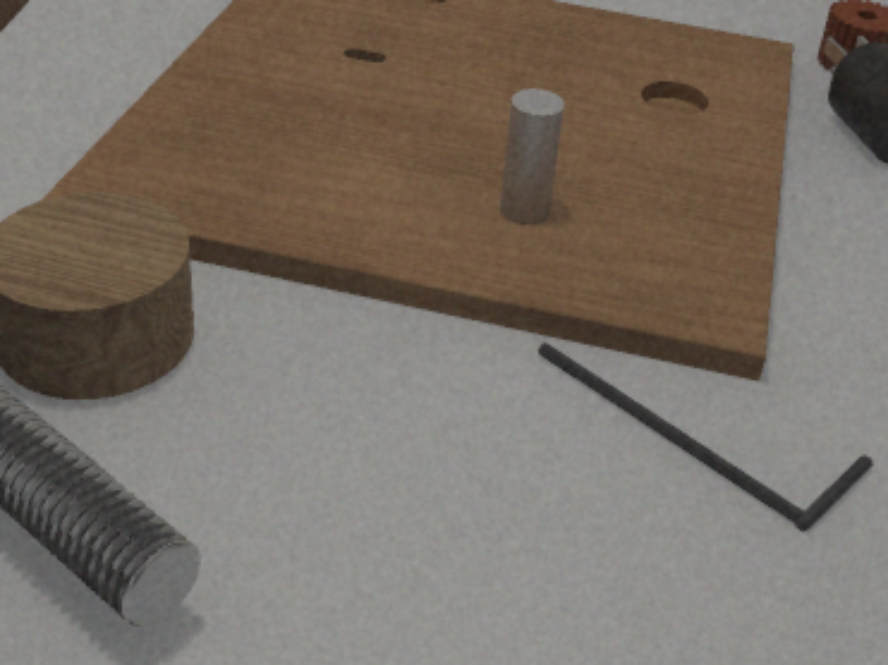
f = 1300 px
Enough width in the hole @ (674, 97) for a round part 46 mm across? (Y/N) N
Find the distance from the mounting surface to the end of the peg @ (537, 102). about 38 mm
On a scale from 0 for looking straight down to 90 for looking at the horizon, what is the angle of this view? about 50 degrees
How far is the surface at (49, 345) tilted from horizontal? about 90 degrees
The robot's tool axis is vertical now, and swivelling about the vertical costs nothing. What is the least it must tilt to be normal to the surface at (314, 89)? about 0 degrees
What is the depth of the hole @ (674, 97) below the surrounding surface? about 7 mm
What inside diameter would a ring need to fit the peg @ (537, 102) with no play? about 15 mm
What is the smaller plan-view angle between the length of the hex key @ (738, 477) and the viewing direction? about 48 degrees
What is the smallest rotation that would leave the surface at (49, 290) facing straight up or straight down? about 0 degrees
